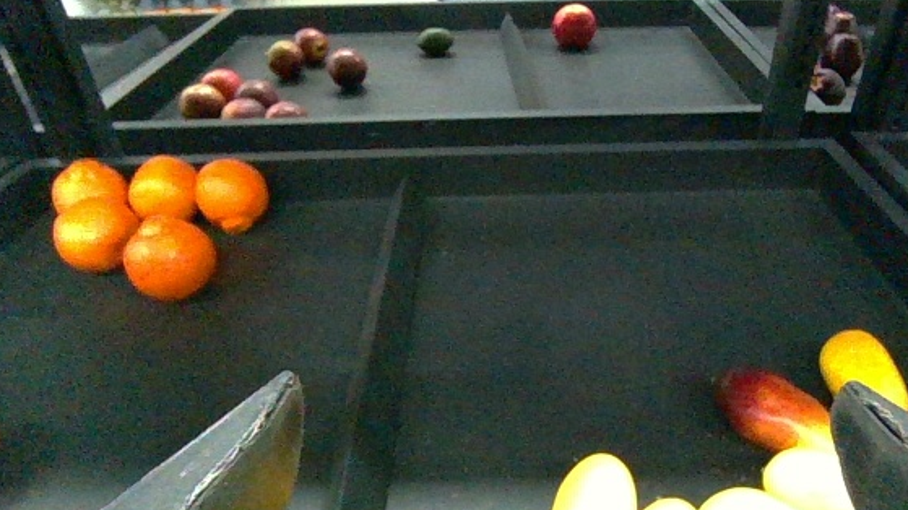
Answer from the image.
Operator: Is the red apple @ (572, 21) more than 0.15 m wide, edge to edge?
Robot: no
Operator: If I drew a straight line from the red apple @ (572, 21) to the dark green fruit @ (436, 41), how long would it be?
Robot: About 31.8 cm.
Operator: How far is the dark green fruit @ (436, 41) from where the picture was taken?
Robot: The camera is 149.1 cm from the dark green fruit @ (436, 41).
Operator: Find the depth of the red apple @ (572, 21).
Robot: The depth is 149.1 cm.
